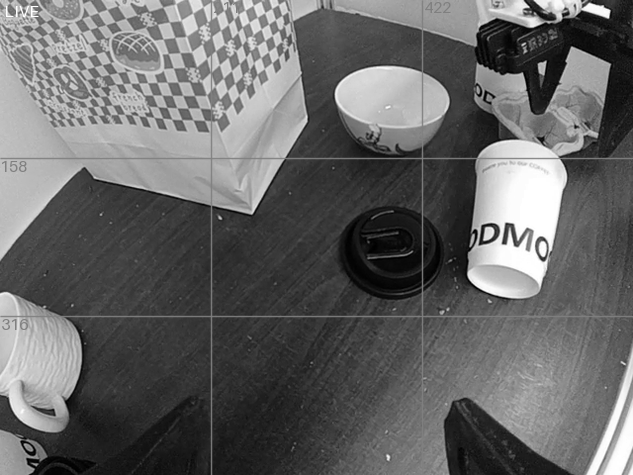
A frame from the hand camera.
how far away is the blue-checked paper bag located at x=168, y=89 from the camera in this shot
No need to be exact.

approximately 21 centimetres

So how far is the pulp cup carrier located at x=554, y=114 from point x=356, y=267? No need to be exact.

approximately 31 centimetres

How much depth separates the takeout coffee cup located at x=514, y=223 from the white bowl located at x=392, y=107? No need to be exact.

approximately 14 centimetres

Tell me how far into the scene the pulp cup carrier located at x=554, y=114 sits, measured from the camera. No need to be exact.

approximately 31 centimetres

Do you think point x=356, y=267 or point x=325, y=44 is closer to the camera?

point x=356, y=267

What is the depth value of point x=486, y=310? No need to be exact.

approximately 25 centimetres

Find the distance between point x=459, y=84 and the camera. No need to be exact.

approximately 41 centimetres

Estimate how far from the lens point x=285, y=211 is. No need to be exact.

approximately 32 centimetres

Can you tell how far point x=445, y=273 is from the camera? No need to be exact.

approximately 27 centimetres

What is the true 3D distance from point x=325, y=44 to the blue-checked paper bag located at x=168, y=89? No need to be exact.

approximately 40 centimetres

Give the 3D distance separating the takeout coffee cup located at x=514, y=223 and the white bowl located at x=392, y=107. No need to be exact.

approximately 21 centimetres

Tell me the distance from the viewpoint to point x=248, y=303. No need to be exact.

approximately 28 centimetres

